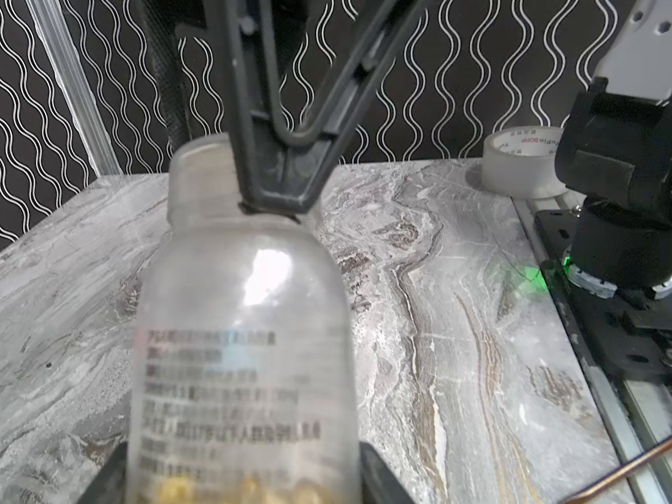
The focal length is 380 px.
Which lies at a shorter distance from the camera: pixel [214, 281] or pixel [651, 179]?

pixel [214, 281]

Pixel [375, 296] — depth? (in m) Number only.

0.386

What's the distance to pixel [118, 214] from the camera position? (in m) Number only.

0.563

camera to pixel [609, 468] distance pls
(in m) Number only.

0.265

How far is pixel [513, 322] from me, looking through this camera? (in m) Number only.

0.356

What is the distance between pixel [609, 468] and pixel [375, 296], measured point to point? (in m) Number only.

0.186

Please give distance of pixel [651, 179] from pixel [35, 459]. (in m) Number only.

0.461

